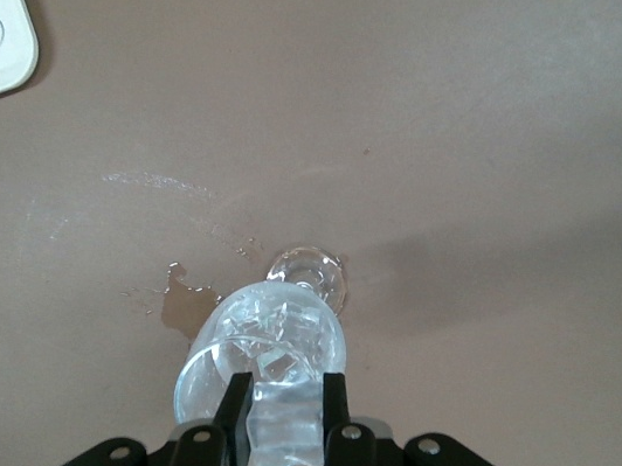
sensor-to-pixel 606,207 distance: 0.345 m
sensor-to-pixel 313,13 distance: 0.349 m
sensor-to-pixel 343,203 distance: 0.368 m
sensor-to-pixel 380,188 distance: 0.363 m
sensor-to-pixel 21,383 distance: 0.426 m
sensor-to-pixel 13,120 distance: 0.390 m
